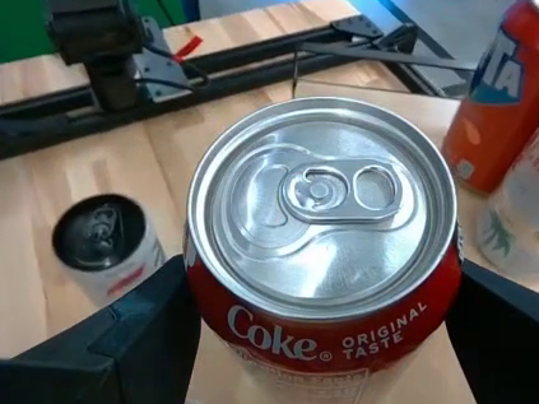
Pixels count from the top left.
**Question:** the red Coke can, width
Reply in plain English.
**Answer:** In reality, the red Coke can is 6.2 centimetres wide.

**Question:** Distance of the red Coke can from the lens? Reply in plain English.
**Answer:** The red Coke can lies at roughly 8.0 centimetres from the camera.

